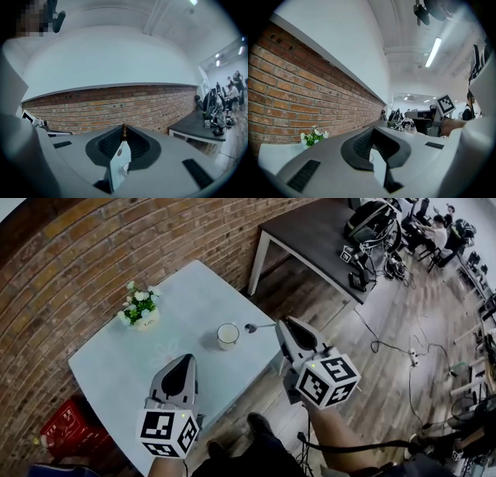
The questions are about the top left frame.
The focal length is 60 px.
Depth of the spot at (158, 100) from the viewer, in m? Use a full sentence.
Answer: The range from the camera to the spot at (158, 100) is 0.776 meters.
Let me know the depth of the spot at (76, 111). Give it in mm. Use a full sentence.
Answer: The distance between the lens and the spot at (76, 111) is 578 millimeters.
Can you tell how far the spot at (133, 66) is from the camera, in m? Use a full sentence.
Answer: The spot at (133, 66) sits 0.644 meters from the camera.
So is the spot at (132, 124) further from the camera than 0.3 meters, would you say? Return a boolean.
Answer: True
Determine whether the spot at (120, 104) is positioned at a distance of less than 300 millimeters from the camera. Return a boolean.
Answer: False
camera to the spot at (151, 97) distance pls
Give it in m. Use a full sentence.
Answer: The spot at (151, 97) is at a depth of 0.763 meters.
